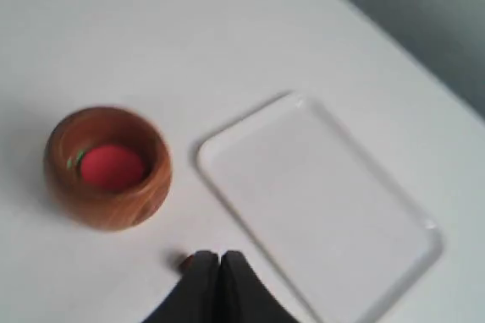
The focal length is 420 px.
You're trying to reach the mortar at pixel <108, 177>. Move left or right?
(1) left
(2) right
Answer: (1)
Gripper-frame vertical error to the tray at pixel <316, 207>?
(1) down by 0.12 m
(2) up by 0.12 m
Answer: (1)
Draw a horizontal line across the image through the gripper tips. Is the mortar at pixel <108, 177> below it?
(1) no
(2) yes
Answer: (1)
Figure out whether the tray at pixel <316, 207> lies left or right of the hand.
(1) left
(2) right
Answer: (2)
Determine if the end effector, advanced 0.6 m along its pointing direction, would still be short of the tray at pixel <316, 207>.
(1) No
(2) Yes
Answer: (1)
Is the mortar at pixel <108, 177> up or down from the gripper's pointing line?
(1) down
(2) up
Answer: (1)
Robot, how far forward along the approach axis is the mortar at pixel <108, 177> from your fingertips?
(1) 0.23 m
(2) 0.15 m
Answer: (1)
